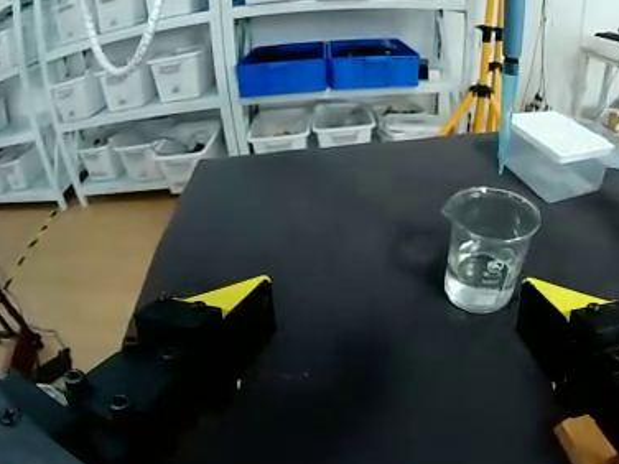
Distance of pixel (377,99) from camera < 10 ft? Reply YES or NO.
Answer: YES
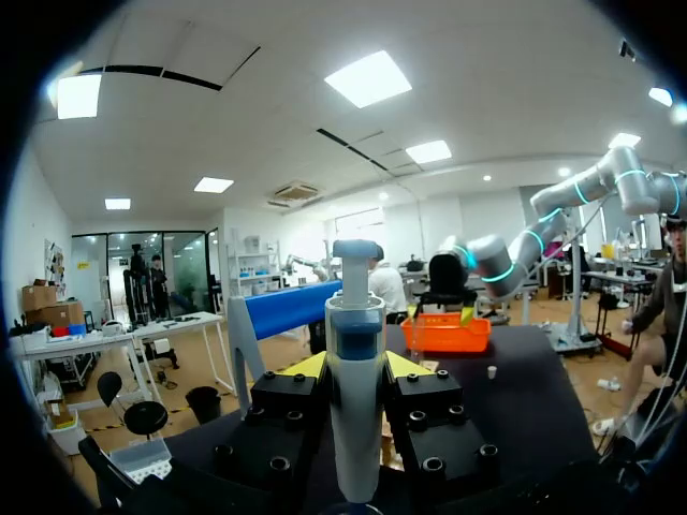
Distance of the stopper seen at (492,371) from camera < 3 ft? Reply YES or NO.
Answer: YES
